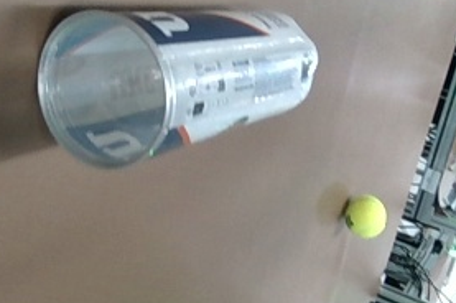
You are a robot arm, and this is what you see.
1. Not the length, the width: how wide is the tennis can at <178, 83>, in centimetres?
roughly 7.5 cm
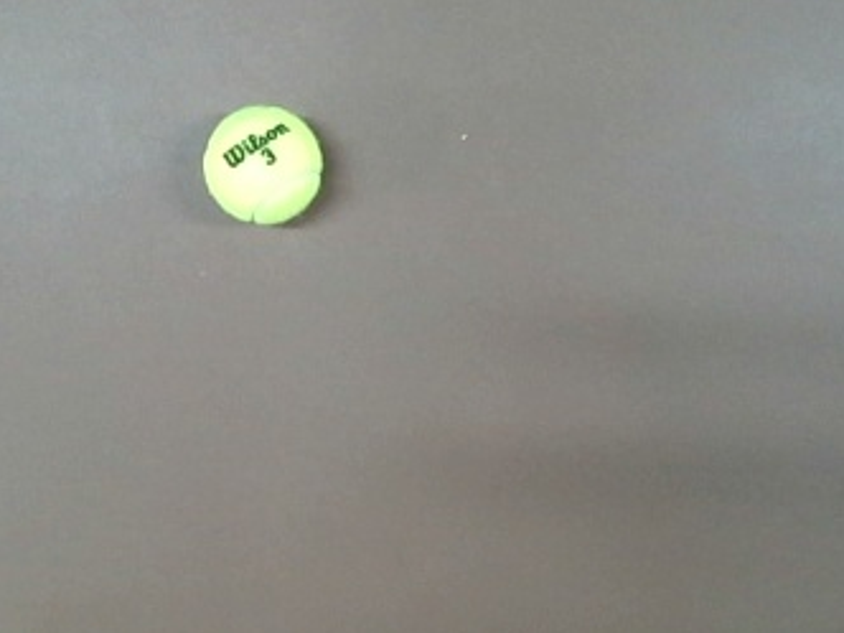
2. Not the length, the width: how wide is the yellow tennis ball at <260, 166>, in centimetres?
roughly 7.0 cm
